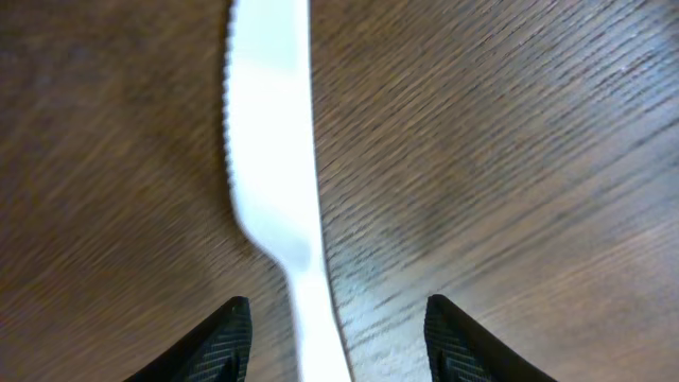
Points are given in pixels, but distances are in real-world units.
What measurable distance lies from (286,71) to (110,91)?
42mm

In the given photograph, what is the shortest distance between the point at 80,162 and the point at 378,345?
109 millimetres

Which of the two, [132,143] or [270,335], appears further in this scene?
[270,335]

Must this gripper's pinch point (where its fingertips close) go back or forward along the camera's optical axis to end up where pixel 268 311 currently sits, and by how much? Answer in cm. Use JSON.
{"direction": "forward", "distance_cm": 2.0}

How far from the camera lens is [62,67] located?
0.078 meters

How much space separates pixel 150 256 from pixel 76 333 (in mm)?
50

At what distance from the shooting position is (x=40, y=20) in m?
0.074

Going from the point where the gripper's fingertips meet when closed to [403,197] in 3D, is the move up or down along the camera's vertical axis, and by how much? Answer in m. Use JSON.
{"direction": "up", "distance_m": 0.032}

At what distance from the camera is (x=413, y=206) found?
0.096 metres

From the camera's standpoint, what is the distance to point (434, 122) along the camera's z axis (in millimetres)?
84

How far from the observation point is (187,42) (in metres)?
0.076

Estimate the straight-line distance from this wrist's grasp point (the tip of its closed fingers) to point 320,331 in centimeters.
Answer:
2.9

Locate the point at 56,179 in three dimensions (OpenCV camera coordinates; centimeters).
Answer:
(-7.7, -0.3, 9.2)

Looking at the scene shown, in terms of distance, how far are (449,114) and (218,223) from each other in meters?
0.069

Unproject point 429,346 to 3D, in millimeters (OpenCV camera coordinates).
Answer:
(24, 41, 92)

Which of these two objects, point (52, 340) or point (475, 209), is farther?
point (52, 340)

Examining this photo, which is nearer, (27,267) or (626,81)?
(626,81)

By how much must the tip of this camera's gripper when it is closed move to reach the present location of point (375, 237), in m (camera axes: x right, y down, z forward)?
(0.011, -0.021, 0.005)

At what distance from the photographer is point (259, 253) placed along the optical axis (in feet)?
0.341

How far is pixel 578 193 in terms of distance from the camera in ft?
0.308

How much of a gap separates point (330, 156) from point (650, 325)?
0.418 ft

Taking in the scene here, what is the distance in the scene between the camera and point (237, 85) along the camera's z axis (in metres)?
0.080

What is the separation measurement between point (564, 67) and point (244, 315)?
0.323 feet

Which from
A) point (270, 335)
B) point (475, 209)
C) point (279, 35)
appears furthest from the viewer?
point (270, 335)

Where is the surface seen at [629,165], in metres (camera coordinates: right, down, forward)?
(0.076, -0.007, 0.090)

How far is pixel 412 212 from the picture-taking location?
97 millimetres

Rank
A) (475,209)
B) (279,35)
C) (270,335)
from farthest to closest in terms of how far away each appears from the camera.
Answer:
(270,335) > (475,209) > (279,35)
